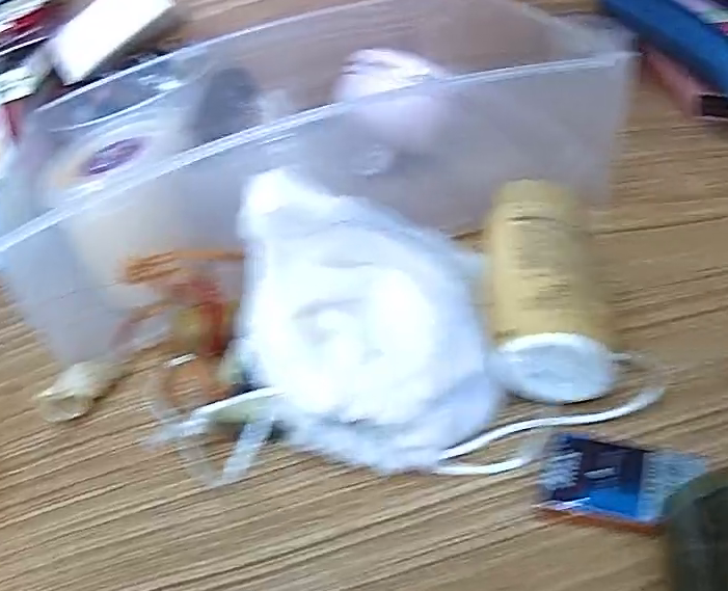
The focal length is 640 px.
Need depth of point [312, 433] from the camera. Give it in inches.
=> 7.0 inches.
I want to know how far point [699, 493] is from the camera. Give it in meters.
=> About 0.132 meters.
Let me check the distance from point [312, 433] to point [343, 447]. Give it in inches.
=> Around 0.4 inches, point to point.
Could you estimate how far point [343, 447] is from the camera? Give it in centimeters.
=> Around 17.8 centimeters.
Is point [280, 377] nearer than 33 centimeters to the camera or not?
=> yes
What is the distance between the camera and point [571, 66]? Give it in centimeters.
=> I'd estimate 23.1 centimeters.
